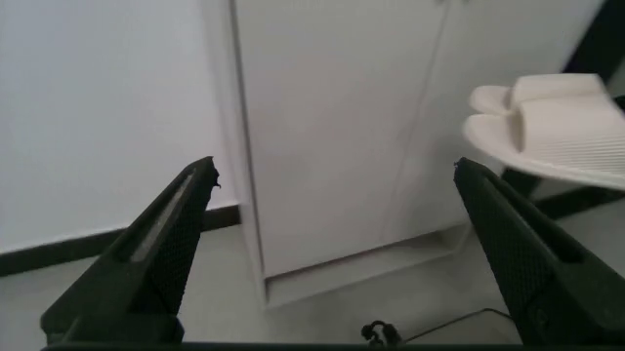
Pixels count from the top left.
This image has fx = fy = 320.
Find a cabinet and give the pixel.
332,127
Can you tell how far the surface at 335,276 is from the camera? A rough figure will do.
Approx. 68 cm
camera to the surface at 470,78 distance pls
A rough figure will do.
Approx. 40 cm
